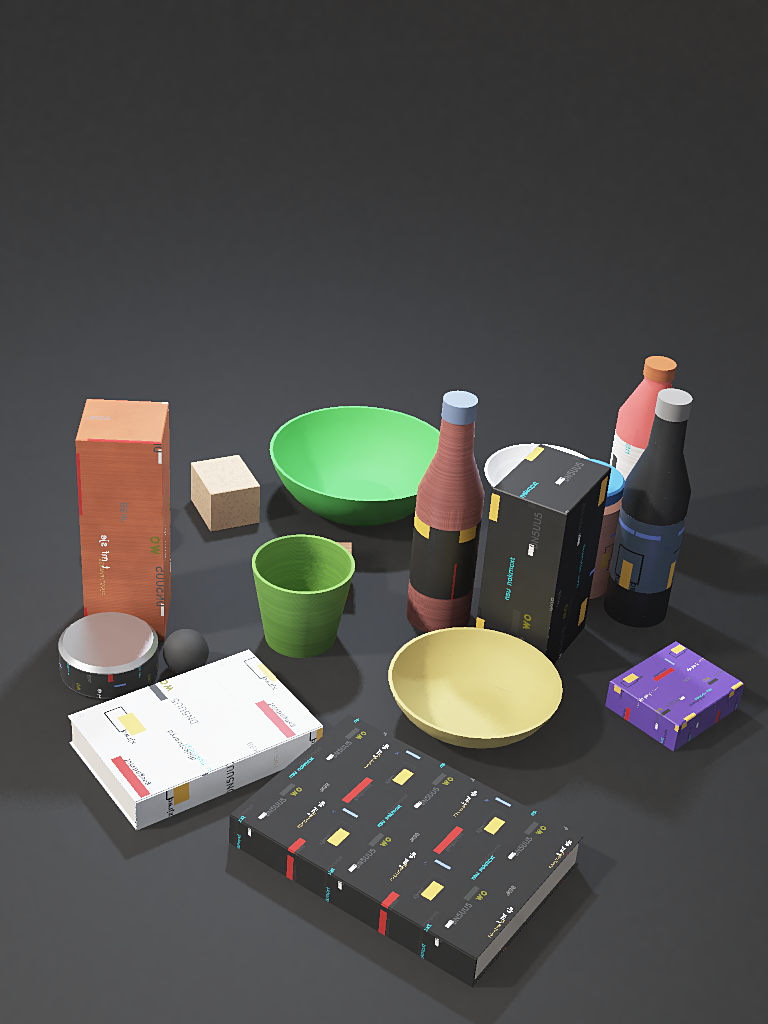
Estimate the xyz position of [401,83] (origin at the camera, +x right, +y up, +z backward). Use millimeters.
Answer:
(32, 780, -2800)

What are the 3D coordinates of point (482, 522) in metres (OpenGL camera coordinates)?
(0.101, -0.011, -1.583)

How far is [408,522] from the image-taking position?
5.164ft

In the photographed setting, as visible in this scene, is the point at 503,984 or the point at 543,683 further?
the point at 543,683

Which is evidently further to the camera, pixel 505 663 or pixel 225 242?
pixel 225 242

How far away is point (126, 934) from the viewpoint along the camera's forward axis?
109.8 centimetres

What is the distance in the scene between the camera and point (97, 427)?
128.5 centimetres

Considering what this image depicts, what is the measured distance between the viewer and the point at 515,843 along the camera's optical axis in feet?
3.802

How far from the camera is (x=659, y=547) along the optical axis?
139.9 cm

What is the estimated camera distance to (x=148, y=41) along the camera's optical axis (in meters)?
2.916

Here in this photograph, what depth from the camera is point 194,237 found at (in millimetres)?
2150

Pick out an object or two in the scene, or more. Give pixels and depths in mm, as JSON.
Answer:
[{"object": "bottle", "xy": [447, 524], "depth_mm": 1353}, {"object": "can", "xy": [108, 655], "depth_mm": 1306}]

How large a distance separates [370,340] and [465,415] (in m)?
0.626

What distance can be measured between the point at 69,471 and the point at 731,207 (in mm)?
1237

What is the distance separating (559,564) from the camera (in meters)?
1.305

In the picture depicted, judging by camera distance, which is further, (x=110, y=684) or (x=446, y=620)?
(x=446, y=620)

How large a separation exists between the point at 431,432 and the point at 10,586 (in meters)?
0.462

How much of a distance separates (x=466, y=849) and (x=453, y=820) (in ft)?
0.102
